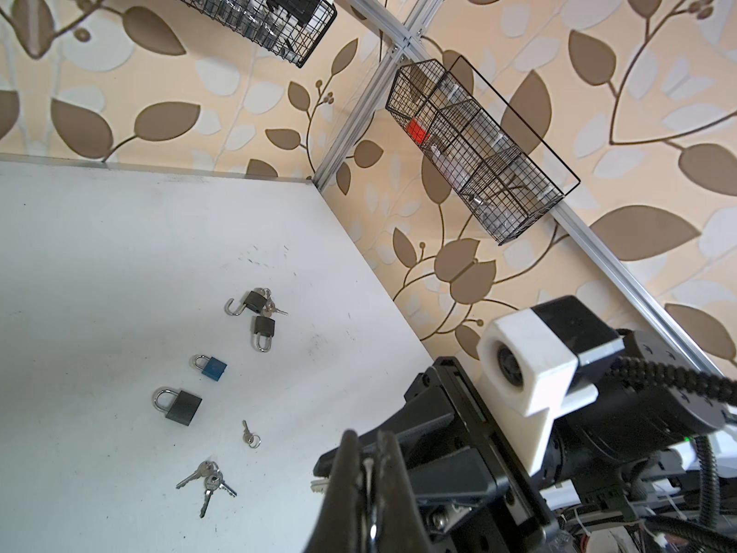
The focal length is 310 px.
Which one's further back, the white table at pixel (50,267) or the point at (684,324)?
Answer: That's the point at (684,324).
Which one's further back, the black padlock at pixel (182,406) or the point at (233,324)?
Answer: That's the point at (233,324).
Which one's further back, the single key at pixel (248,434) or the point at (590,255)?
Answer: That's the point at (590,255).
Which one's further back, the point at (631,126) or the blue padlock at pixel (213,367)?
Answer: That's the point at (631,126).
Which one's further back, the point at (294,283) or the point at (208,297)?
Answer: That's the point at (294,283).
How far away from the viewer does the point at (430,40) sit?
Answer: I'd say 0.714 m.
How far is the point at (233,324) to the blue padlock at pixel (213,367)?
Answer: I'd say 0.082 m.
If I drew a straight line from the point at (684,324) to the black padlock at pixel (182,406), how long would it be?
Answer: Looks like 0.799 m.
